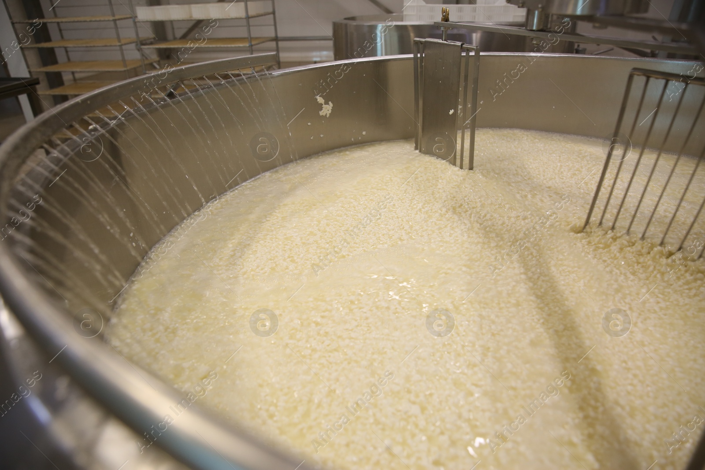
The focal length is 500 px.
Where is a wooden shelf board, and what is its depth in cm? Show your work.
Position in the image: (209, 43)
Endpoints: (142, 46), (273, 40)
Size in pixels = √((273 − 142)² + (46 − 40)²) = 131 px
Actual size ≈ 82.8 cm
Depth = focal length × actual size ÷ size in pixels = 500 × 82.8 ÷ 131 = 316.0 cm
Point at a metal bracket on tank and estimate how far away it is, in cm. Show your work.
Position in the image: (445, 98)
Endpoints: (442, 41), (453, 165)
Size in pixels = √((453 − 442)² + (165 − 41)²) = 124 px
Actual size ≈ 41.3 cm
Depth = focal length × actual size ÷ size in pixels = 500 × 41.3 ÷ 124 = 166.5 cm
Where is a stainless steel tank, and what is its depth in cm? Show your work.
Position in the image: (405, 35)
Endpoints: (333, 35), (574, 45)
Size in pixels = √((574 − 333)² + (45 − 35)²) = 241 px
Actual size ≈ 115.2 cm
Depth = focal length × actual size ÷ size in pixels = 500 × 115.2 ÷ 241 = 239.0 cm
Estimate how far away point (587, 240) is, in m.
1.272
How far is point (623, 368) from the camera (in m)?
1.011
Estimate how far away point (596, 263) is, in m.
1.212
